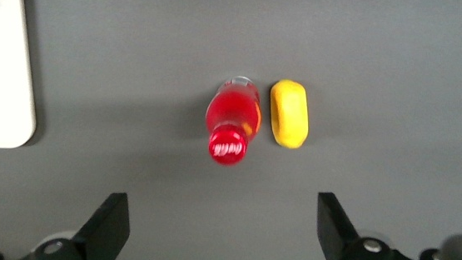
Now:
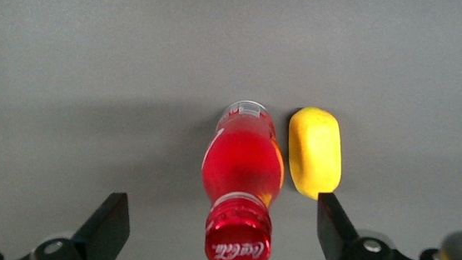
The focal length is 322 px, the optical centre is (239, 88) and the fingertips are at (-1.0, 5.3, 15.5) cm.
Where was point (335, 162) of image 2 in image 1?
[302, 119]
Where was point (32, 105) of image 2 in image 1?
[76, 83]
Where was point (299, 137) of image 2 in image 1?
[277, 102]
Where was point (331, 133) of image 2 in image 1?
[300, 98]
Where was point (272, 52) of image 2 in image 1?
[257, 38]
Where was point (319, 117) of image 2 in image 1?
[290, 86]
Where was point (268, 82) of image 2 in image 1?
[254, 61]
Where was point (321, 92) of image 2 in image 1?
[295, 69]
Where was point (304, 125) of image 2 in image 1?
[279, 92]
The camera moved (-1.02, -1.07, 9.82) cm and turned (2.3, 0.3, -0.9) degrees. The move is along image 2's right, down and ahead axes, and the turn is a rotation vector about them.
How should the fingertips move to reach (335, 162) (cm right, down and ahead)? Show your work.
Same point in image 1: (302, 119)
Lens distortion: small
Corrected for the turn = (302, 119) rotated by (-2.3, -0.3, 0.9) degrees = (300, 133)
Shift in x = 300 - 335 = -35 px
Pixels from centre = 300 - 239 = 61 px
Depth = (focal length * move right - pixels from centre * move ahead) / shift = (322 * (-1.02) - 61 * 9.82) / (-35) = (-328.44 - 599.02) / (-35) = -927.46 / (-35) = 26.5 cm
Right of the camera = (x - centre x) * depth / focal length = (335 - 239) * 26.5 / 322 = 7.9 cm
Down from the camera = (y - centre y) * depth / focal length = (162 - 88) * 26.5 / 322 = 6.1 cm
From the fingertips = (right, down, depth) - fingertips = (7.9, 6.1, 26.5) - (-1.0, 5.3, 15.5) = (8.9, 0.8, 11.0) cm
Between the fingers? no
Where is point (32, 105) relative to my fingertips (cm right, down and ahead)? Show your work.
Same point in image 1: (76, 83)
Lens distortion: small
Corrected for the turn = (76, 83) rotated by (-2.3, -0.3, 0.9) degrees = (74, 93)
Shift in x = 74 - 32 = 42 px
Pixels from centre = 74 - 239 = -165 px
Depth = (focal length * move right - pixels from centre * move ahead) / shift = (322 * (-1.02) - (-165) * 9.82) / 42 = (-328.44 - (-1620.3)) / 42 = 1291.86 / 42 = 30.8 cm
Right of the camera ~ -20.0 cm
Down from the camera ~ 1.6 cm
From the fingertips = (right, down, depth) - fingertips = (-20.0, 1.6, 30.8) - (-1.0, 5.3, 15.5) = (-19.0, -3.7, 15.3) cm
Between the fingers? no
